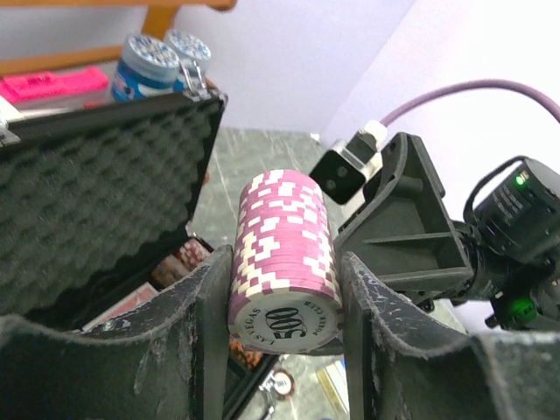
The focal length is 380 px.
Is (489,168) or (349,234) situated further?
(489,168)

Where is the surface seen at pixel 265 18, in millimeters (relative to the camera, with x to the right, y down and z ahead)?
(-25, -344, 681)

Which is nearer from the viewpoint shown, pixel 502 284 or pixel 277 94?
pixel 502 284

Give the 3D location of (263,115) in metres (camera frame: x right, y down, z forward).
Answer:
(-0.036, -0.218, 0.885)

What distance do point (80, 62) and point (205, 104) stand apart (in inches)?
6.73

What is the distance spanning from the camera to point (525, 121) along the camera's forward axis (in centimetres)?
71.0

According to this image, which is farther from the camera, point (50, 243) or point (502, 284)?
point (50, 243)

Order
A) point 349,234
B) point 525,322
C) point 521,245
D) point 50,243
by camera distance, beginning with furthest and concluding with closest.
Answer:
point 50,243 → point 525,322 → point 521,245 → point 349,234

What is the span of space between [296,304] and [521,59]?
0.839 m

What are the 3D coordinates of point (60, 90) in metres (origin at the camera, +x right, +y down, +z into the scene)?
(-0.232, -0.127, 0.416)

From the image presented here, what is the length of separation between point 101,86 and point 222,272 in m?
0.416

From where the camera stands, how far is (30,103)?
0.389 m

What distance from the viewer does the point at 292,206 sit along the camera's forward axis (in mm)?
146

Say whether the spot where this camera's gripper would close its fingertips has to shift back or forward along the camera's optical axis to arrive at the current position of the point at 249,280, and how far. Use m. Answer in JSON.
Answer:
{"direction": "back", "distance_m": 0.030}

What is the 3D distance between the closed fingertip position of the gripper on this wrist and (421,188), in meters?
0.111

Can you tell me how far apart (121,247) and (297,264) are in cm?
36.6

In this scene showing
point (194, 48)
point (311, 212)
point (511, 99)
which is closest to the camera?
point (311, 212)

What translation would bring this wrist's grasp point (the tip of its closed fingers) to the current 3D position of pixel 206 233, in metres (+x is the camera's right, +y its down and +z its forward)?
(-0.119, 0.019, 0.461)

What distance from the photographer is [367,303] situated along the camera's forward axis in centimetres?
9.1

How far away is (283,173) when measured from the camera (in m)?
0.162

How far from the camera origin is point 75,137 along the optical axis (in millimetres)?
301

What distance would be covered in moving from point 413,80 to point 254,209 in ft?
2.763

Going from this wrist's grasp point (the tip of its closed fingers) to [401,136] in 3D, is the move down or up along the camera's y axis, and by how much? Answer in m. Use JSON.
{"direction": "up", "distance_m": 0.065}

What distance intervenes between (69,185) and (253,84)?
53.5 centimetres

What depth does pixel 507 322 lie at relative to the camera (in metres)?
0.286

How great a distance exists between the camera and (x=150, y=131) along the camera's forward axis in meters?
0.373

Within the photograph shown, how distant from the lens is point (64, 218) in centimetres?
34.2
